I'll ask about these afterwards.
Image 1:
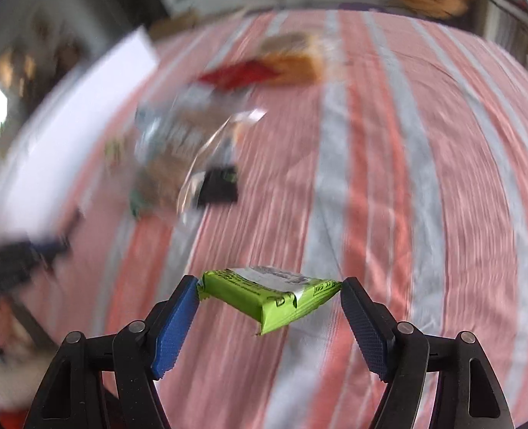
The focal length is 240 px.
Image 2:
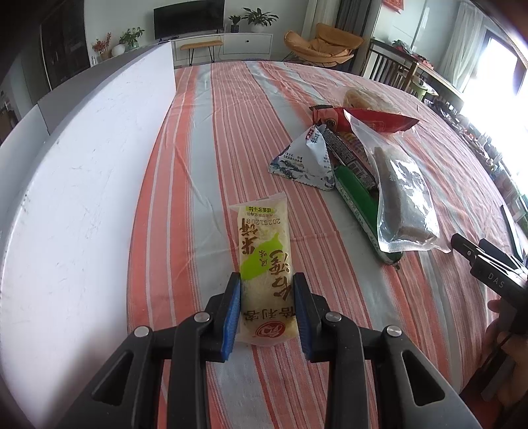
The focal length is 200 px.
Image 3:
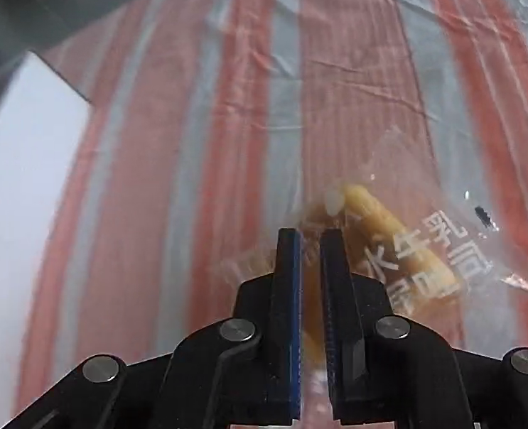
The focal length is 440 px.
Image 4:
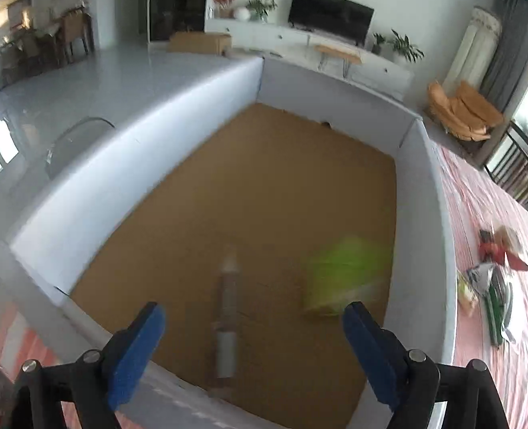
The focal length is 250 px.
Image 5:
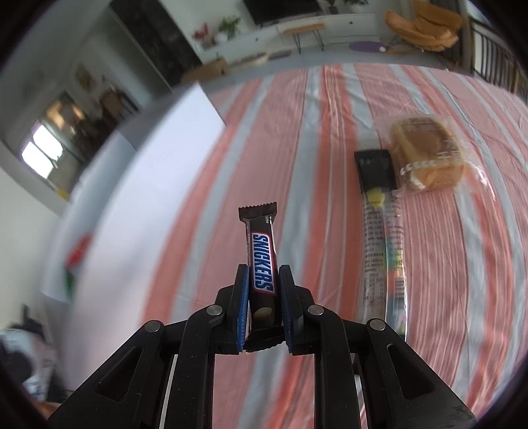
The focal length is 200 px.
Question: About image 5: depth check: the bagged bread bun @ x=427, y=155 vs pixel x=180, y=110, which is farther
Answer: It's pixel x=180, y=110.

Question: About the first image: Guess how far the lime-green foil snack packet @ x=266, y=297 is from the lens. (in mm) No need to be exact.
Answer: 90 millimeters.

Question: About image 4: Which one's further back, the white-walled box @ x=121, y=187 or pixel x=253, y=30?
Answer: Probably pixel x=253, y=30.

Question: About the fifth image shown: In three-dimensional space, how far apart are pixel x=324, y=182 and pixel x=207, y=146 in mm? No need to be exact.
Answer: About 207 millimeters, straight-line.

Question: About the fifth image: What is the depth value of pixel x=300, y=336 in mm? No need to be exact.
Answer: 63 millimeters.

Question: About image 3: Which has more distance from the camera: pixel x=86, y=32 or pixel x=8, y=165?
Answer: Pixel x=86, y=32, by depth.

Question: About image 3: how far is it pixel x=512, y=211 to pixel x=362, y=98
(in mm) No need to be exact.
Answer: Just about 123 millimeters.

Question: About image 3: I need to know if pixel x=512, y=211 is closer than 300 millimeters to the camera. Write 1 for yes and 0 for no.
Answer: 1

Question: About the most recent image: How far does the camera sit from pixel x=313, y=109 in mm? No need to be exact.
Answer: 281 millimeters, roughly.

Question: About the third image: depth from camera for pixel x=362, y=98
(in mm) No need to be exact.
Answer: Pixel x=362, y=98 sits about 271 millimeters away.

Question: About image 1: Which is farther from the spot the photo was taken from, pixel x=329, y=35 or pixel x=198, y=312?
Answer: Pixel x=329, y=35, it's more distant.

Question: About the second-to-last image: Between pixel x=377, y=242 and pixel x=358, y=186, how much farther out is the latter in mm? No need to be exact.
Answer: It's 56 millimeters farther away.

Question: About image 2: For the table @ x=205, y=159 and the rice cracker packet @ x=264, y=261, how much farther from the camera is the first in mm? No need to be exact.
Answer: by 69 millimeters

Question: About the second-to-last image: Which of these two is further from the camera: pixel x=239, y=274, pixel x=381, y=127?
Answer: My answer is pixel x=381, y=127.

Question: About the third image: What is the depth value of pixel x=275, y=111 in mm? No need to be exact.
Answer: About 305 millimeters.

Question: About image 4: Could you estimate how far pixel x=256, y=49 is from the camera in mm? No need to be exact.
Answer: Maybe 2353 millimeters.

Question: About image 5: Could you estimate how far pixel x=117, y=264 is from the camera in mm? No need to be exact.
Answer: Somewhere near 190 millimeters.

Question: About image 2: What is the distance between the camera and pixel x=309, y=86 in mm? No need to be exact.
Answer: 323 millimeters from the camera.

